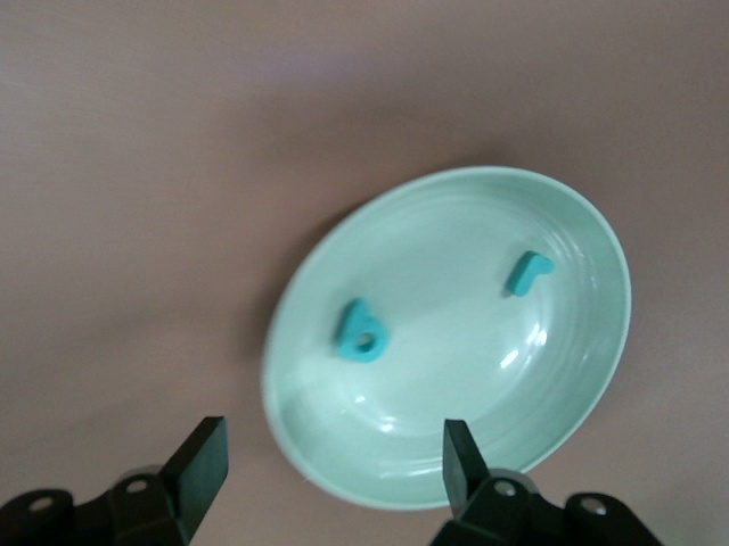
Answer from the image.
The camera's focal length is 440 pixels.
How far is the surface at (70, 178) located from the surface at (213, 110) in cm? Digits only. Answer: 6.4
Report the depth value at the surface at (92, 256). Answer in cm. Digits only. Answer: 19.1
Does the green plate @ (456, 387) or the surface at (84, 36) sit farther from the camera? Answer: green plate @ (456, 387)
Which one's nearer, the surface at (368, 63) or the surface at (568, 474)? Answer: surface at (368, 63)
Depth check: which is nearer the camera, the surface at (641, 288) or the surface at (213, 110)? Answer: surface at (213, 110)
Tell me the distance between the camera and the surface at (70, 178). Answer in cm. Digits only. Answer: 17.8
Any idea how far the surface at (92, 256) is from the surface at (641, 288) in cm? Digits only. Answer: 30.0
